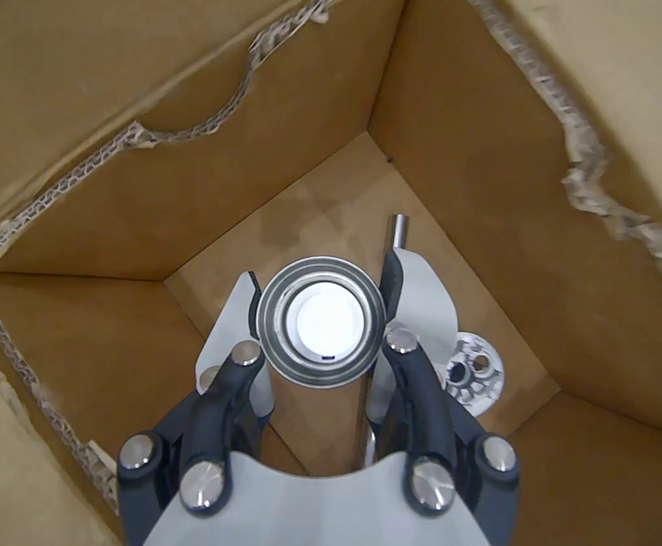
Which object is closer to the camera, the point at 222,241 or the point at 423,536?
the point at 423,536

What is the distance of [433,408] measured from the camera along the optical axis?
7.1 cm

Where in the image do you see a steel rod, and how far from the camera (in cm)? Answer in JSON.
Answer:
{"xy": [400, 229], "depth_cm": 25.3}

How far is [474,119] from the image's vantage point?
15.7 centimetres

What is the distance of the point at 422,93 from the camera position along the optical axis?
178 millimetres

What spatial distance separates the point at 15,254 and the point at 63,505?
3.97 inches

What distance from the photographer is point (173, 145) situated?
0.135 metres

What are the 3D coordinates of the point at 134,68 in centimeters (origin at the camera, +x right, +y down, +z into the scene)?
(-6.9, -7.1, 10.2)

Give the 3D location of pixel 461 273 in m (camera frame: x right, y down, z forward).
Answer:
(0.112, 0.003, 0.271)

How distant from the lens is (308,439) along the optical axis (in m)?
0.266

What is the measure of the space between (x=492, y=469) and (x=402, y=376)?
0.027 m

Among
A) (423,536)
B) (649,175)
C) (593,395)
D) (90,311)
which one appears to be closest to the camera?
(423,536)

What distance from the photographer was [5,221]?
0.378 ft

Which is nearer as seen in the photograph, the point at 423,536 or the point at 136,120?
the point at 423,536

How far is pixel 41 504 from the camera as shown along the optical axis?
10.7 cm

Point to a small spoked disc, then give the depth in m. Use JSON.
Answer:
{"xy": [474, 370], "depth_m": 0.215}

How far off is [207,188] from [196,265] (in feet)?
0.327

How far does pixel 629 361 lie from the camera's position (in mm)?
174

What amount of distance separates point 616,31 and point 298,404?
29.9 centimetres
